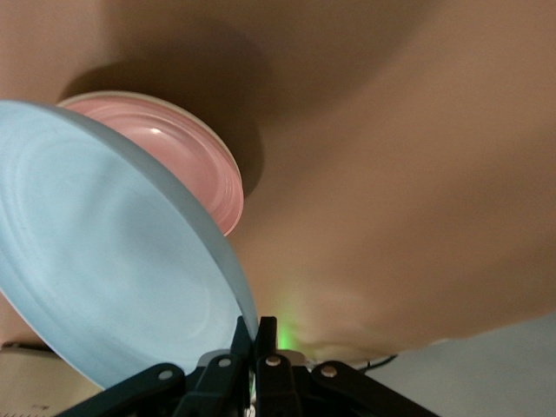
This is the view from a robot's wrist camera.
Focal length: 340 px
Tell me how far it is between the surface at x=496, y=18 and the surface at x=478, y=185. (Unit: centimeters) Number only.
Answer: 17.3
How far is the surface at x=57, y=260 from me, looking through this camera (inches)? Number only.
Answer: 8.0
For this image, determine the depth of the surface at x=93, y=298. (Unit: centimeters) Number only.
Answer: 21.2
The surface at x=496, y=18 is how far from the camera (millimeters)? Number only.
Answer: 234
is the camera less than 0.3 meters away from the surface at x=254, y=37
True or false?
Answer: true
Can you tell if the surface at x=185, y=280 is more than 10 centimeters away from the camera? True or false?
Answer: true
